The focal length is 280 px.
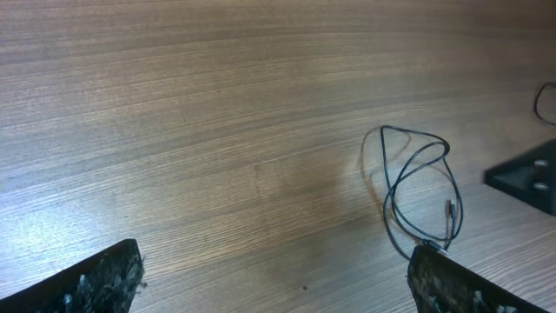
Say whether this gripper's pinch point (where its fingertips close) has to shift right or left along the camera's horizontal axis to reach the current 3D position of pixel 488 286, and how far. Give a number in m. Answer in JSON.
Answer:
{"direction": "right", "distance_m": 0.050}

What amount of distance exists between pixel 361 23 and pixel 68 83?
17.30 inches

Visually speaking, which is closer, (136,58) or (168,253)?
(168,253)

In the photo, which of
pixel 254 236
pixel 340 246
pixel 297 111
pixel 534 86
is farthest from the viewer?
pixel 534 86

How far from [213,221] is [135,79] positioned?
20.0cm

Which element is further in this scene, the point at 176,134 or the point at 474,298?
the point at 176,134

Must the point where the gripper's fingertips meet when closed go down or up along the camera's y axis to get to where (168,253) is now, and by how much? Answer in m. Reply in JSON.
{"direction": "down", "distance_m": 0.075}

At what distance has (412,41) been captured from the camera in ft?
1.65

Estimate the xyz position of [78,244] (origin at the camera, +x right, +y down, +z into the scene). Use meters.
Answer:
(-0.210, 0.092, 0.294)

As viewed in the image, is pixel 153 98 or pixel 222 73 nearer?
pixel 153 98

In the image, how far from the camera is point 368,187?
1.338ft

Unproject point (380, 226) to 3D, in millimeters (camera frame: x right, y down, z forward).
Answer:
(144, 98, 399)

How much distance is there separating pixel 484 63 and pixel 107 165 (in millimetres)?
667

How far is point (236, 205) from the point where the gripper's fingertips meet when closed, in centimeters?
26.0

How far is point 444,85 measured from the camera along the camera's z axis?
49.9 cm

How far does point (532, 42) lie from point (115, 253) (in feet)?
2.76

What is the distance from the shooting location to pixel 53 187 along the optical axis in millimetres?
298

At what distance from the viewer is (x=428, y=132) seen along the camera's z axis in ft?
1.52

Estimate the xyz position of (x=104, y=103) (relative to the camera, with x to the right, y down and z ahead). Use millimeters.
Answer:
(-206, -64, 332)

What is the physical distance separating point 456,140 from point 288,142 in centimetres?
30.4

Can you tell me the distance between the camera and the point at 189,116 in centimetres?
35.7

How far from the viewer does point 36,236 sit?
285 millimetres

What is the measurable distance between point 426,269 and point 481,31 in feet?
2.20

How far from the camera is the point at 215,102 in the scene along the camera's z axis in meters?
0.37

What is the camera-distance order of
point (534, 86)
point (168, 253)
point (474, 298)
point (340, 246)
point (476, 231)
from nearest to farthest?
point (474, 298)
point (168, 253)
point (340, 246)
point (476, 231)
point (534, 86)

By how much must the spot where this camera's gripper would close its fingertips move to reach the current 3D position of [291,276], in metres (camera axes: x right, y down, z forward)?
(0.017, 0.115, 0.253)

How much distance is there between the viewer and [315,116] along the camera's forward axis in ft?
1.34
